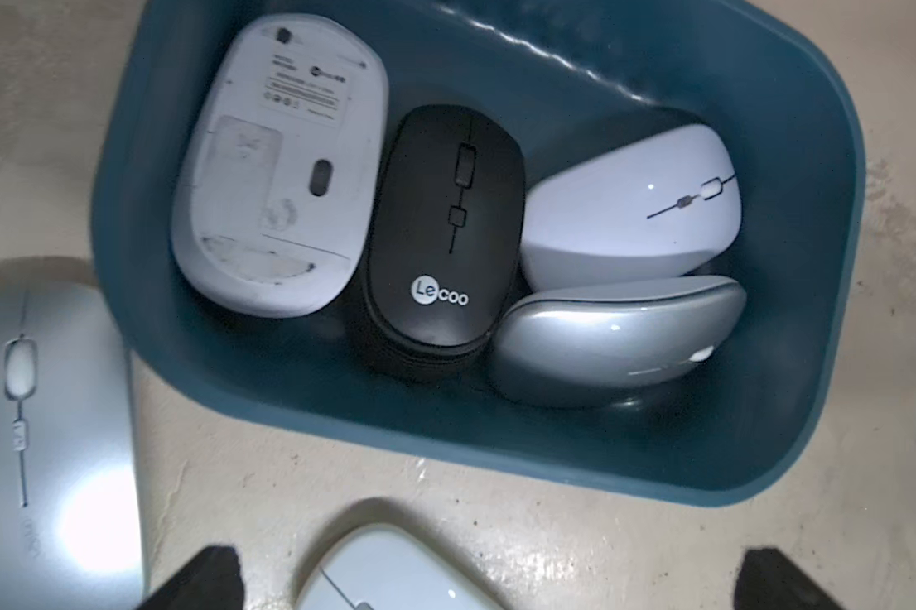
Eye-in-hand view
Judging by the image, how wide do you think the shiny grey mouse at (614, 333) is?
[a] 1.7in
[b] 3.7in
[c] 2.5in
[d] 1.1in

a

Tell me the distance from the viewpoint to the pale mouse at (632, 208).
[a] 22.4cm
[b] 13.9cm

a

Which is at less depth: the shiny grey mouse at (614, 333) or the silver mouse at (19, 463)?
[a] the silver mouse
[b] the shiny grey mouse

a

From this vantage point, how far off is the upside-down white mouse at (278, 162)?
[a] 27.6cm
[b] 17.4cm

b

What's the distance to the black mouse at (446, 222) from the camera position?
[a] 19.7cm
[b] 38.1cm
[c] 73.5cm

a

